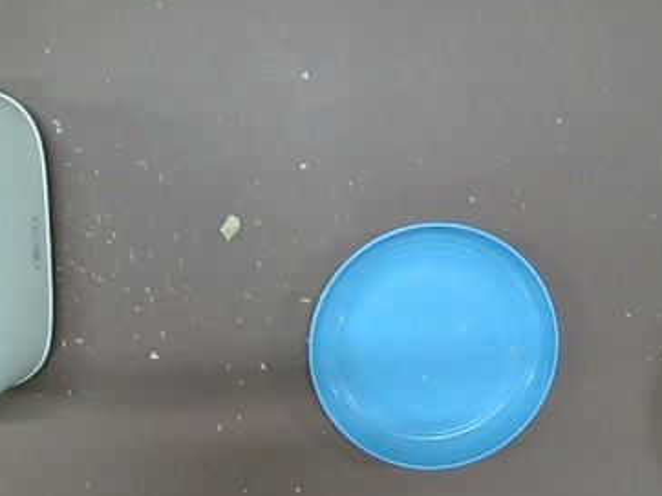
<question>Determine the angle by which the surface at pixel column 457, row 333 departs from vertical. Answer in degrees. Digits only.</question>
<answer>89</answer>
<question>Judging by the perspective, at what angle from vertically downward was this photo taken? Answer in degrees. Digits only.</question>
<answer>5</answer>
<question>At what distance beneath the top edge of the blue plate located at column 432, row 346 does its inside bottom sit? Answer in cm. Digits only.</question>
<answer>1.5</answer>
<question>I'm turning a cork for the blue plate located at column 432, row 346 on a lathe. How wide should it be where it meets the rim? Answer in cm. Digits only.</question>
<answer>18.7</answer>
